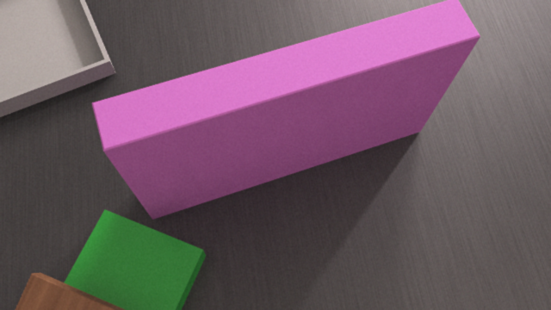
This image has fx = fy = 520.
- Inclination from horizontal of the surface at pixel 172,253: 0°
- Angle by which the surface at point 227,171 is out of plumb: 0°
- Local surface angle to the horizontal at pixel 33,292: 13°
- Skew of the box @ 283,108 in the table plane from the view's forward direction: 68°
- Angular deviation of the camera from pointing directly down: 23°
